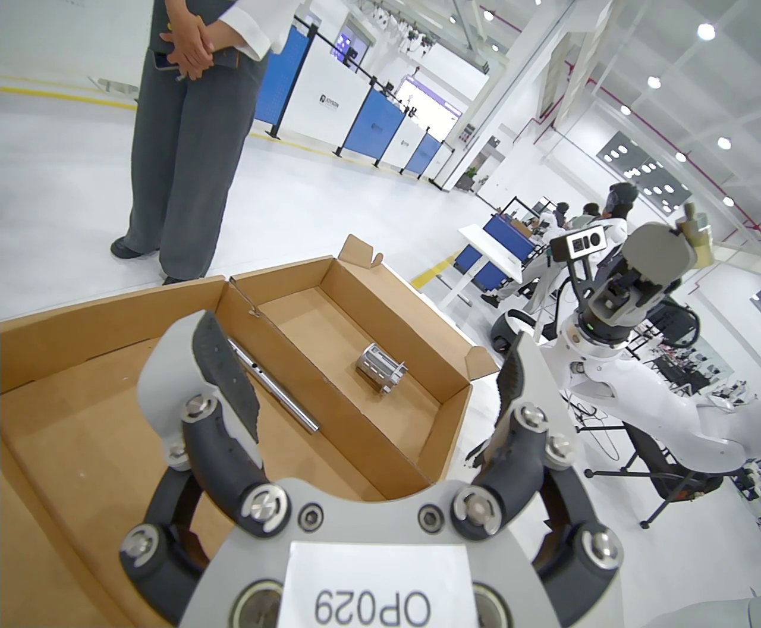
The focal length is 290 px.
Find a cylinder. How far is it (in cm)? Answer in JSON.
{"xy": [380, 370], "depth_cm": 39.6}
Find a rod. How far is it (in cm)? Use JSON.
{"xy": [273, 383], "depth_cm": 31.9}
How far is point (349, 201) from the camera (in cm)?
308.6
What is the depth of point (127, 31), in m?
1.672
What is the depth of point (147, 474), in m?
0.211
